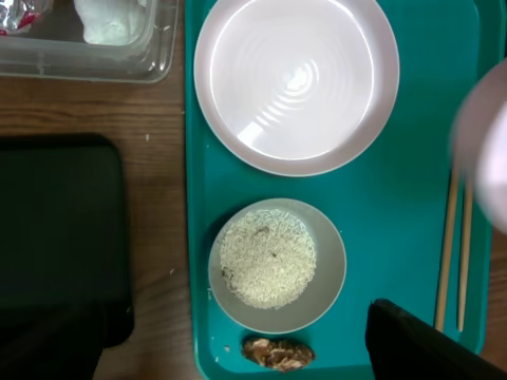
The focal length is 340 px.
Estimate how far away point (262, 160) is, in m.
0.32
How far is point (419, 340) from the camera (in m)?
0.07
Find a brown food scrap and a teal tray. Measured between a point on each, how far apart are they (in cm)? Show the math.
Brown food scrap: at (284, 355), depth ≈ 33.1 cm
Teal tray: at (380, 196), depth ≈ 34.4 cm
Offset in the image plane ≈ 18.2 cm
Depth offset = 34.4 − 33.1 = 1.3 cm
Distance = √(offset in the image plane² + depth offset²) = √(18.2² + 1.3²) = 18.2 cm
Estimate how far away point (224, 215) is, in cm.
33.2
